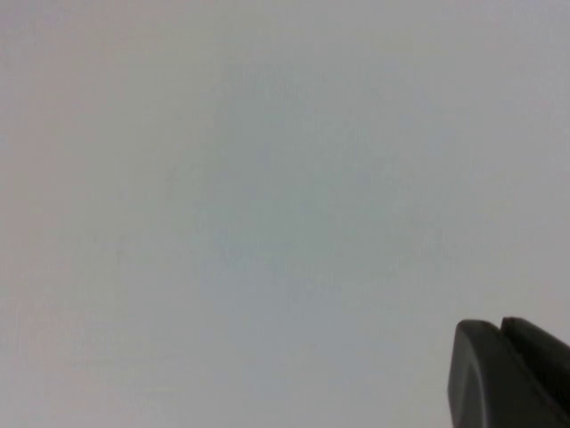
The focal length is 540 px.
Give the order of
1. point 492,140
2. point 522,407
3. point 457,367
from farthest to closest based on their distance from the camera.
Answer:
point 492,140
point 457,367
point 522,407

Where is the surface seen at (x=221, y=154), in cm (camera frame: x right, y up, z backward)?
(-4.2, 4.6, -37.2)

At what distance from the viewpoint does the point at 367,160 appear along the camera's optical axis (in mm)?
370

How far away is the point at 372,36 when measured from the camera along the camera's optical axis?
374mm

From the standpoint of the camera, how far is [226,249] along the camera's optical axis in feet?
1.215

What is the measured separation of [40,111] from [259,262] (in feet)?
0.606

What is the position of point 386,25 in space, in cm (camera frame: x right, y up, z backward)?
(7.2, 13.6, -37.5)

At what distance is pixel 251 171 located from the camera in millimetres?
371

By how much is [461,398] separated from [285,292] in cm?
26.6

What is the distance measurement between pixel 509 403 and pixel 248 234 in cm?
29.7

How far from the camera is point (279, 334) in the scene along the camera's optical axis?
1.206 feet

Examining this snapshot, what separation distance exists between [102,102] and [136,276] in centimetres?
12.3

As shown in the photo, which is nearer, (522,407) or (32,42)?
(522,407)

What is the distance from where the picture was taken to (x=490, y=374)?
0.285 ft

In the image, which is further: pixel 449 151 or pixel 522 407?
pixel 449 151

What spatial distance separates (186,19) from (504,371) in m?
0.349

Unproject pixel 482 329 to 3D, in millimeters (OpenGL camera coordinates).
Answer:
(38, -21, -103)

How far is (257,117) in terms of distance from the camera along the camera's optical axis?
373mm

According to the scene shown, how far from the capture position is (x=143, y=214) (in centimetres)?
37.3

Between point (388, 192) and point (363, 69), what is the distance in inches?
3.42

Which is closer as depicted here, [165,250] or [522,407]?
[522,407]

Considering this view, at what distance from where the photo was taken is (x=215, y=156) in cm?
37.2

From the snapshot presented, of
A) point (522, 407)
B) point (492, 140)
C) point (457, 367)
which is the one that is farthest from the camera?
point (492, 140)
